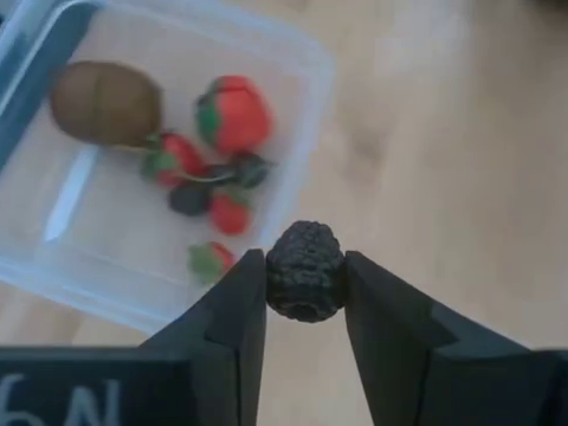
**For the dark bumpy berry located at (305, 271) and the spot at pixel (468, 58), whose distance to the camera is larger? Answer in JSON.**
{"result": "spot at pixel (468, 58)"}

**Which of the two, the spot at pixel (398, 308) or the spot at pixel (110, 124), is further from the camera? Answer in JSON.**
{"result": "spot at pixel (110, 124)"}

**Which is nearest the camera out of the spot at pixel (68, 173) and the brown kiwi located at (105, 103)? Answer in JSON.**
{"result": "brown kiwi located at (105, 103)"}

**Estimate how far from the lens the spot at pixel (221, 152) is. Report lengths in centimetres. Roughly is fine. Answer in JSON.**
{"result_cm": 23}

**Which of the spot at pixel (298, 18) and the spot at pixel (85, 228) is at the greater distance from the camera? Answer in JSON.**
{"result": "spot at pixel (298, 18)"}

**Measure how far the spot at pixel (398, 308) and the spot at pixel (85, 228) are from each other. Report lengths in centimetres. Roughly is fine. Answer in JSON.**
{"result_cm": 22}

